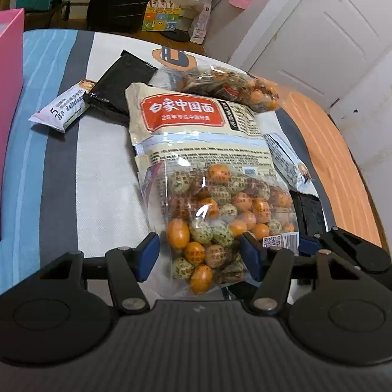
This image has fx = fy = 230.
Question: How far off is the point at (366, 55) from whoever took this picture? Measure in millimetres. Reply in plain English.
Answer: Relative to the camera, the point at (366, 55) sits at a depth of 965 mm.

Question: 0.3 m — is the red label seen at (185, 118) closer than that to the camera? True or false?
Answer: true

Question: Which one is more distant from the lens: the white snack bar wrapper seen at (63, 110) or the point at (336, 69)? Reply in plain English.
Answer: Of the white snack bar wrapper seen at (63, 110) and the point at (336, 69), the one with the larger depth is the point at (336, 69).

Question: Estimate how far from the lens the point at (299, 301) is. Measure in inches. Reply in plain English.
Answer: The distance between the lens and the point at (299, 301) is 2.3 in.

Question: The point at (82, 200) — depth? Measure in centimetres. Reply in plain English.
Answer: The depth of the point at (82, 200) is 17.5 cm.

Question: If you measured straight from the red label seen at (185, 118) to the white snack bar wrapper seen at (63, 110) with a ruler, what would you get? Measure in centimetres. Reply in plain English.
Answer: The distance separating the red label seen at (185, 118) and the white snack bar wrapper seen at (63, 110) is roughly 12.2 cm.

